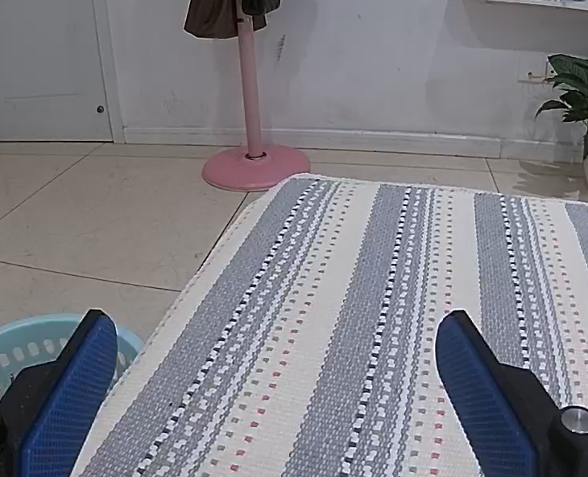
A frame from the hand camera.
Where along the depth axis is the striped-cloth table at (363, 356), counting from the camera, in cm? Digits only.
38.1

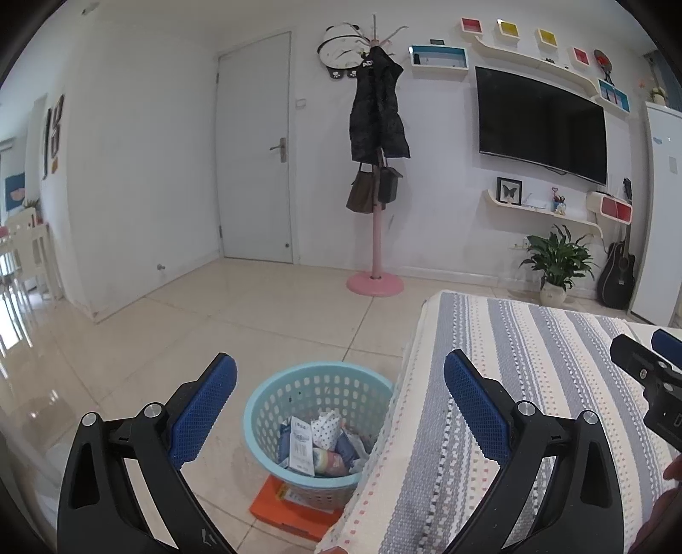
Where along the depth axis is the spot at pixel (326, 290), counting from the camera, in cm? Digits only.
164.8

